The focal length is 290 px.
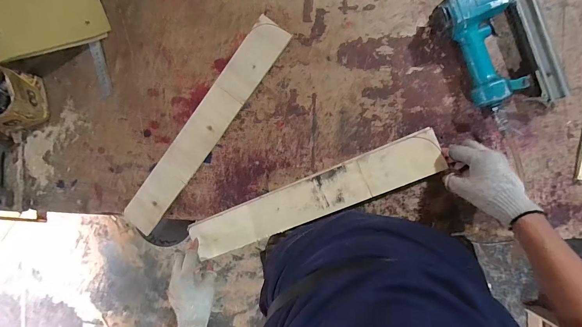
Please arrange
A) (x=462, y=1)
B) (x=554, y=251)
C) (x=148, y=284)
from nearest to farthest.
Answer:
(x=554, y=251) → (x=462, y=1) → (x=148, y=284)

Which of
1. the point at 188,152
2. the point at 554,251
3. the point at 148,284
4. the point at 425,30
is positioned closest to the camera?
the point at 554,251

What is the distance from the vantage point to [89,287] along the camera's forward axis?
150.9 cm

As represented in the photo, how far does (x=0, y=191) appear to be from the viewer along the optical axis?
684 mm

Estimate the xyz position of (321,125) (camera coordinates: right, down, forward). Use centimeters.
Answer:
(6.2, -7.8, 58.5)

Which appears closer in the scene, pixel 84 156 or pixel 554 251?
pixel 554 251

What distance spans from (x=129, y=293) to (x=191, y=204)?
1213 mm

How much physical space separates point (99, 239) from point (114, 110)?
1.129 m

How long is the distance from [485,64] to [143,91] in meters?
0.672

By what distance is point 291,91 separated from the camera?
0.592m

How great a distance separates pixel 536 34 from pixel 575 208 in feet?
1.016

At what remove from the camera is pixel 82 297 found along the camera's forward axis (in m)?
1.521

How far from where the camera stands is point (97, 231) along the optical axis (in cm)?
148.1

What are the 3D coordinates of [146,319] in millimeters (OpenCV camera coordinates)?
(-743, 800, 1486)

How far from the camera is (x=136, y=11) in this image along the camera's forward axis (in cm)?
62.7

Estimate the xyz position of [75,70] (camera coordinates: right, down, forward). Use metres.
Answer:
(-0.493, -0.213, 0.660)

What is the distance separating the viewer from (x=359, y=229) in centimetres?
45.0

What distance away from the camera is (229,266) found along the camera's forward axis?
1414 millimetres

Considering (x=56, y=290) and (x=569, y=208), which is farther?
(x=56, y=290)

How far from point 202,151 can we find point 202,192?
0.090 m

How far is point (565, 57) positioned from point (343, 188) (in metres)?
0.447

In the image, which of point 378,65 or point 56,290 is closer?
point 378,65

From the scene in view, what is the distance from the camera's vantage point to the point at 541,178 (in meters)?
0.515
